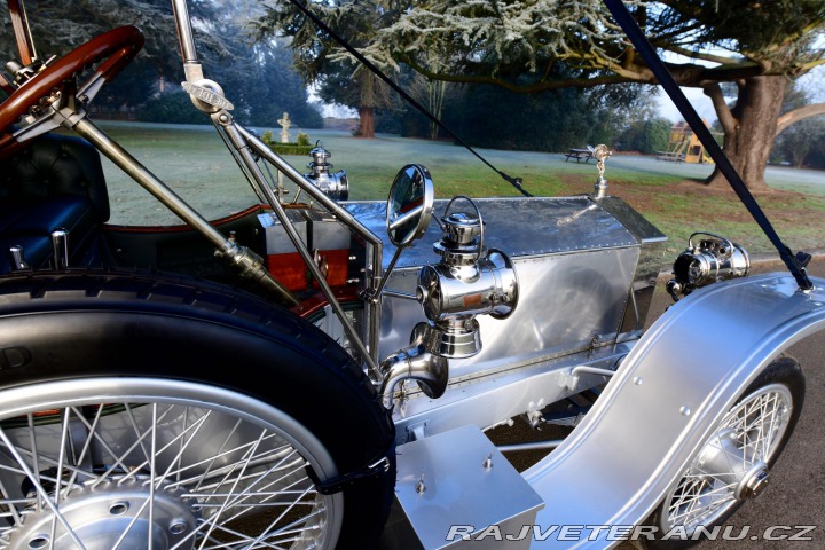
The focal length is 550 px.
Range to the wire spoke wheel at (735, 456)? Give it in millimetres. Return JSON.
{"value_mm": 1423}
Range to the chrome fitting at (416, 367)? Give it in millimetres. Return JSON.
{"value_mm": 1192}
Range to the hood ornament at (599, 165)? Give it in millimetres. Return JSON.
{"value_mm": 1855}
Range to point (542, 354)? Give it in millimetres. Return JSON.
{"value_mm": 1635}
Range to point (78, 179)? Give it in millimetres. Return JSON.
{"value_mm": 1783}
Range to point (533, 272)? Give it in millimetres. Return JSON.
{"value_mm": 1503}
